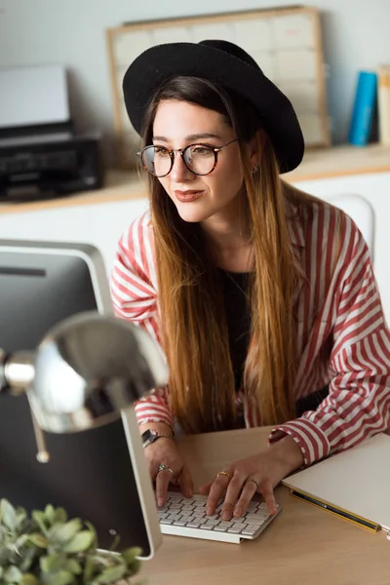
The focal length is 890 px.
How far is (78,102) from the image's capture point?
11.0 ft

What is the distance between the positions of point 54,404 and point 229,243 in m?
1.11

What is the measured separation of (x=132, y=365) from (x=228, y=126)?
3.17 ft

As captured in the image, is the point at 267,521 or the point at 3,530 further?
the point at 267,521

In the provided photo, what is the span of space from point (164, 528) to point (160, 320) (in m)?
0.54

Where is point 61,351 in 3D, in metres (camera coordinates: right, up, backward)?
(-0.09, -0.04, -0.60)

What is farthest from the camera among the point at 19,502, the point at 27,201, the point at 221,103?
the point at 27,201

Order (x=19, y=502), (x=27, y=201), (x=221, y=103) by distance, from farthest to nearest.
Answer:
(x=27, y=201) → (x=221, y=103) → (x=19, y=502)

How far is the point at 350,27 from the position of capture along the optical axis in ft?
10.9

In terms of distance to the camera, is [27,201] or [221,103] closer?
[221,103]

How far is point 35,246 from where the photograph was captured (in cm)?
85

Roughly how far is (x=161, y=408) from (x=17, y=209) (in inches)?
64.5

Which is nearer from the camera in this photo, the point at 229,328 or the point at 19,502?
the point at 19,502

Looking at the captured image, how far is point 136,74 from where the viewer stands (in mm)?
1588

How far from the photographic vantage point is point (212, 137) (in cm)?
149

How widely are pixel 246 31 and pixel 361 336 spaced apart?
205cm

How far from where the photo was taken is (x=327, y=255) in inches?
61.9

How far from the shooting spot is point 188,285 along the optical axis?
5.11 feet

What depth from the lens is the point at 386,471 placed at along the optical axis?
4.05 ft

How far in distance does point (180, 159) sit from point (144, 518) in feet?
2.32

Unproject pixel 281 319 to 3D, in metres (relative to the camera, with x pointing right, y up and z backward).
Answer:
(0.15, -0.05, -1.53)

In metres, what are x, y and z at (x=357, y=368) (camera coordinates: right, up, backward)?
(0.27, -0.13, -1.50)

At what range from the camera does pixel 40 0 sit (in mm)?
3271
